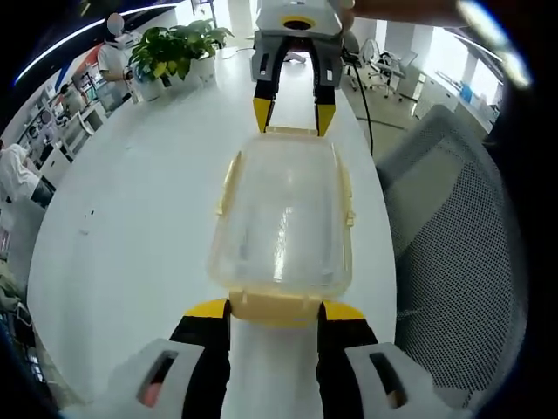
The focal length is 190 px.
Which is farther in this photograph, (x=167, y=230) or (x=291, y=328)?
(x=167, y=230)

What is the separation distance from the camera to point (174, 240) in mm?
235

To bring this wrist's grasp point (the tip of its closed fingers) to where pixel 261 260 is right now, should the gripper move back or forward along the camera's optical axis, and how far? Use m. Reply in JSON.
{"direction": "forward", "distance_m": 0.062}

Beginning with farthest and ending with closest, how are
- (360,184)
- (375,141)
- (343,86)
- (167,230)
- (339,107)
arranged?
1. (343,86)
2. (375,141)
3. (339,107)
4. (360,184)
5. (167,230)

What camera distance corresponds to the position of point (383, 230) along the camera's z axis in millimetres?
231

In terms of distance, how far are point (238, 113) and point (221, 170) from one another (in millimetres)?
198

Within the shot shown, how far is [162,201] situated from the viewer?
270 mm

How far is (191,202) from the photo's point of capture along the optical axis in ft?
0.872

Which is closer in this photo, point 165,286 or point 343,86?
point 165,286

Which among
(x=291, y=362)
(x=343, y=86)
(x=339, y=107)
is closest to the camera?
(x=291, y=362)

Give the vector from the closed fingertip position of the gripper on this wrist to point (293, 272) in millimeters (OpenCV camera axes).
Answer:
(19, 7, 56)

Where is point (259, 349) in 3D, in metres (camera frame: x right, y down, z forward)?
(-0.020, 0.147, 0.165)

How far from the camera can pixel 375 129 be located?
70.46 inches

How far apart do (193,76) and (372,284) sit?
78.5 cm

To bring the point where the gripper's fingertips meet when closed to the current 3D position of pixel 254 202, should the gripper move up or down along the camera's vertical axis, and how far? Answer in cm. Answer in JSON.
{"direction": "up", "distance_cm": 6.6}

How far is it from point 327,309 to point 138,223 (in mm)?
312

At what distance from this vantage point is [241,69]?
24.05 inches

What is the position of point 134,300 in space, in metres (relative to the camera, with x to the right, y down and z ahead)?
(-0.207, 0.123, 0.188)

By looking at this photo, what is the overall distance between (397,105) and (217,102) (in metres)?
3.230

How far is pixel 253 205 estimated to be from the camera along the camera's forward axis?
20.5 centimetres

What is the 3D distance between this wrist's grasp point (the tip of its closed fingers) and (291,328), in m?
0.092

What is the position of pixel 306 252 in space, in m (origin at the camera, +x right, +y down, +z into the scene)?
(0.031, 0.038, 0.189)

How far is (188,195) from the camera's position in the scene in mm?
272

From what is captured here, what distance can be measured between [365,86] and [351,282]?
357.1 centimetres

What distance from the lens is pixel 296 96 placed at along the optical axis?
428 mm

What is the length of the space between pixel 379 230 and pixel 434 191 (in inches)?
4.18

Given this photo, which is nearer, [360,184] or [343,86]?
[360,184]
